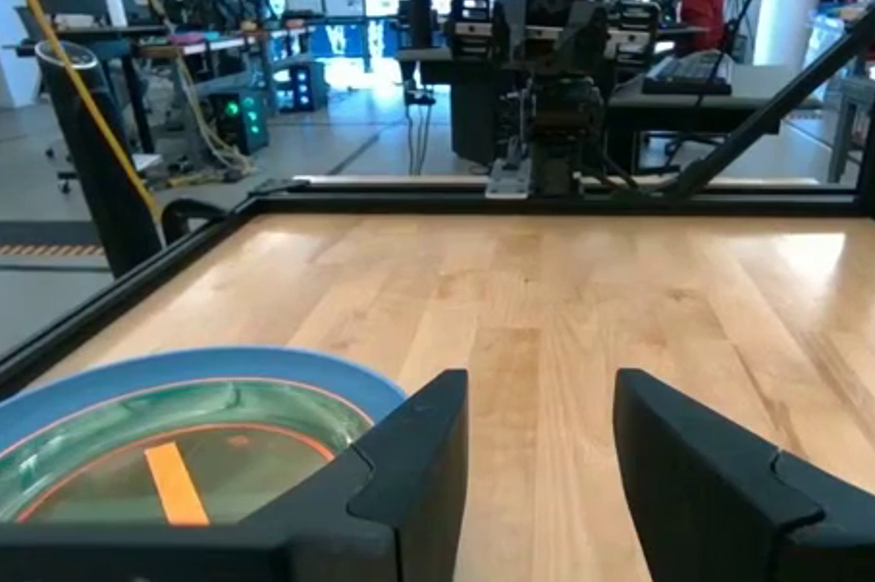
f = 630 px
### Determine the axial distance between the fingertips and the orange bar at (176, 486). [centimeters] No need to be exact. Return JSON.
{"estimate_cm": 11}

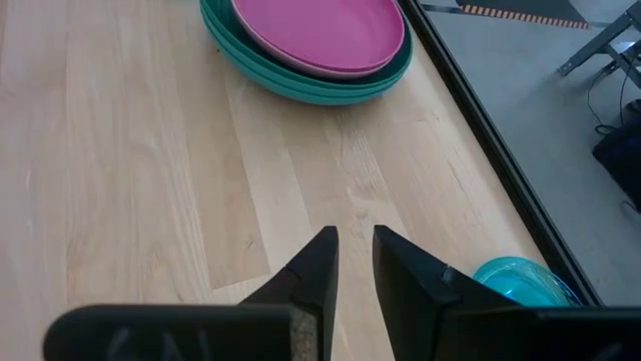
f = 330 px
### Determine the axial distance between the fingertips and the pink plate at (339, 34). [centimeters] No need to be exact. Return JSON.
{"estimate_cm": 33}

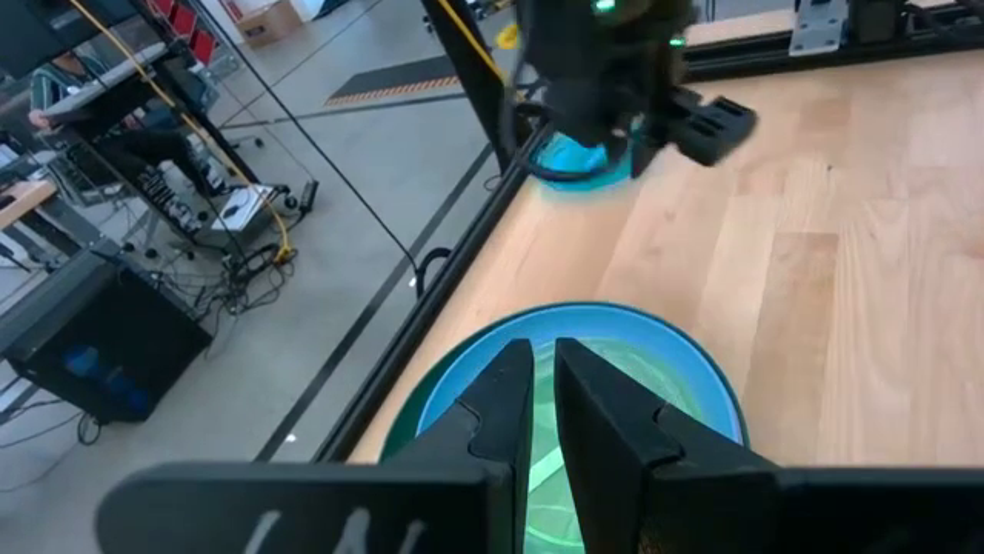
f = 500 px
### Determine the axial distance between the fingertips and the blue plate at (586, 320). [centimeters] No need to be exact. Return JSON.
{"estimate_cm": 24}

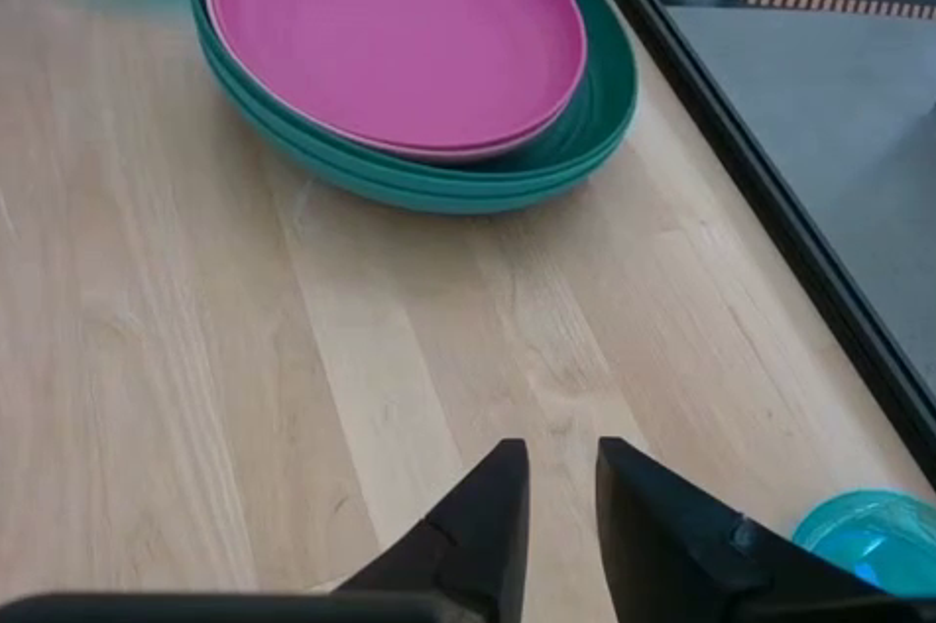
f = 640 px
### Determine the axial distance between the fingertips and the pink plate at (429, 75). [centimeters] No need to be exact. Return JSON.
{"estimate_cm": 30}

